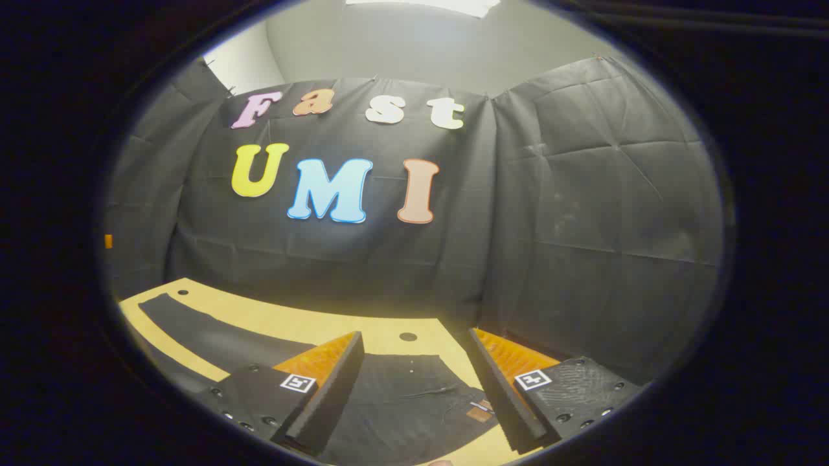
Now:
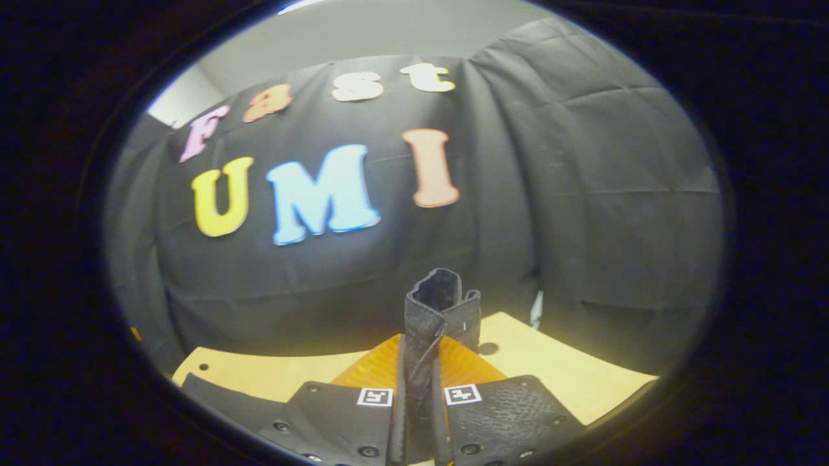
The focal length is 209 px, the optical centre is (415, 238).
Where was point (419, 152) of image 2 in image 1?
[411, 178]
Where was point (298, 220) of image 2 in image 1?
[309, 203]
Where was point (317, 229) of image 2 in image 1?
[320, 214]
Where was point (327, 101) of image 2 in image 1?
[359, 117]
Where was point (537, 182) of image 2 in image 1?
[503, 222]
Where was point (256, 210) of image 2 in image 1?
[280, 186]
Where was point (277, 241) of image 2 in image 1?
[289, 214]
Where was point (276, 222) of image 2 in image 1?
[294, 200]
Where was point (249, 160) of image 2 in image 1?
[286, 147]
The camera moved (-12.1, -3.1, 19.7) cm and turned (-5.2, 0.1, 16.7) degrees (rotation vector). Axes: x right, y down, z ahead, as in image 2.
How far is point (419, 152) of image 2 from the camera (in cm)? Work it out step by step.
Match in image 1: (411, 178)
Lens distortion: too large to triangulate
Depth by eye ≈ 66.1 cm
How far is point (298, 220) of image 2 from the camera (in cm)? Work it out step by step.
Match in image 1: (309, 203)
Lens distortion: too large to triangulate
Depth by eye ≈ 57.2 cm
